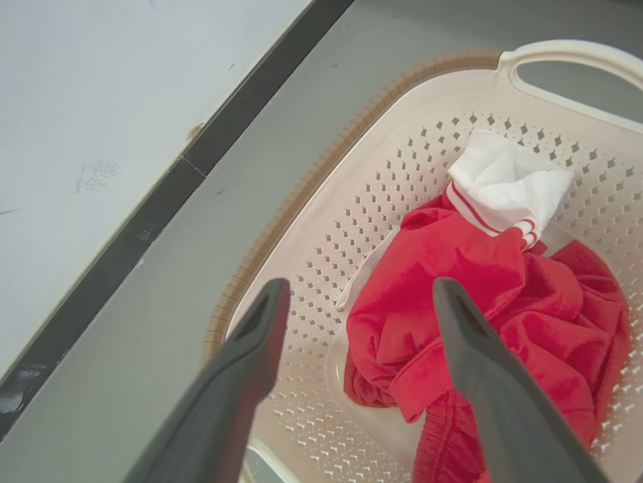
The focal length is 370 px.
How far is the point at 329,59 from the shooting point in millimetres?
495

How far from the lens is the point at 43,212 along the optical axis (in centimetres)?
38.7

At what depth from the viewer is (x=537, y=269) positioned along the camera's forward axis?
0.224 meters

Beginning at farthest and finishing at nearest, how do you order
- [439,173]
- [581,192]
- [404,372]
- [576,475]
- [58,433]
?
[58,433] > [439,173] > [581,192] > [404,372] > [576,475]

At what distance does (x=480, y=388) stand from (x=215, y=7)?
0.450 m

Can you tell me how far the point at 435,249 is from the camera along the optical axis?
24.7 centimetres

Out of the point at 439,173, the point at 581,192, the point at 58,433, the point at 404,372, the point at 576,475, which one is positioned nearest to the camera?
the point at 576,475

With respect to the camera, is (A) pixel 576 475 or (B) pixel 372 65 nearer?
(A) pixel 576 475

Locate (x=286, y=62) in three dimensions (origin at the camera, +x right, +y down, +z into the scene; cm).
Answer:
(-4.6, -24.0, 49.1)

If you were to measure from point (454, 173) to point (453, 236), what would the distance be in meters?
0.067

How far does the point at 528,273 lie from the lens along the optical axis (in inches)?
9.02

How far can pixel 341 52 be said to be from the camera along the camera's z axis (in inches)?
19.36

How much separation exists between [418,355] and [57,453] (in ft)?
1.481

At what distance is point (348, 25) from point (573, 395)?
0.519 meters

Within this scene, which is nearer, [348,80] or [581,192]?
[581,192]

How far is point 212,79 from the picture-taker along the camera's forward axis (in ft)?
1.429

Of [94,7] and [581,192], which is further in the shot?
[94,7]

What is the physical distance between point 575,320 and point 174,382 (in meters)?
0.385

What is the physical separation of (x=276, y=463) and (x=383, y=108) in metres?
0.224

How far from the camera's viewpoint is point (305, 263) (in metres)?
0.267

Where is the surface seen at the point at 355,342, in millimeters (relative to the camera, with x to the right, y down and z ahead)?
(26, 76, 272)

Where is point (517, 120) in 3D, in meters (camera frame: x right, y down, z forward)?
(0.139, -0.086, 0.241)

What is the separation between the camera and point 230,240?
0.448m
